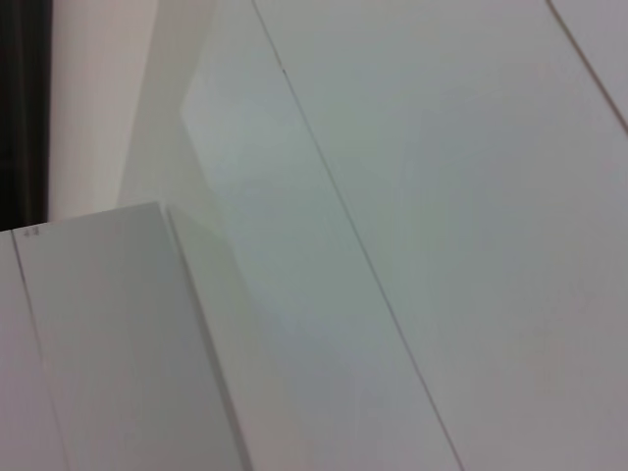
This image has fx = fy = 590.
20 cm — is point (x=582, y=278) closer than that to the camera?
no

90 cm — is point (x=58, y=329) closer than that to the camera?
no

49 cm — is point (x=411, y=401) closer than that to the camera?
no

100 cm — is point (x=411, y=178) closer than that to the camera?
yes

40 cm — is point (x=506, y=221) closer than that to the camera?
no

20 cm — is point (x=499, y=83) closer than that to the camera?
no

